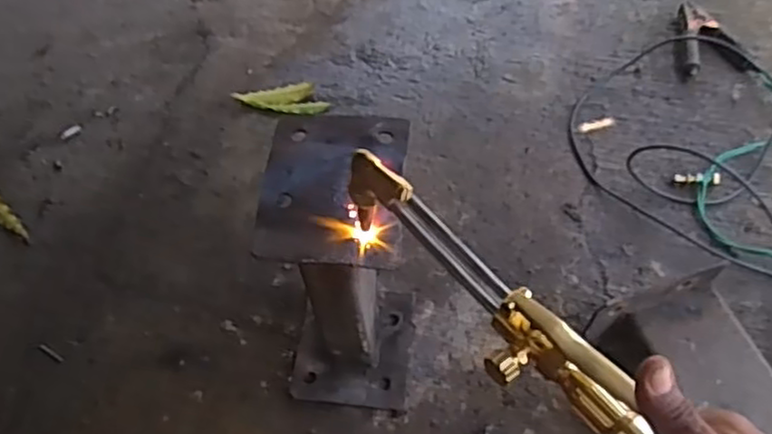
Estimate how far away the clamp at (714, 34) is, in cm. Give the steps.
Opposite edges: (677, 64), (756, 64)
Actual span ≈ 11.1 cm
Apparent span = 756 − 677 = 79 px
Focal length ≈ 690 px
Depth = focal length × actual span / apparent span = 690 × 11.1 / 79 = 96.9 cm
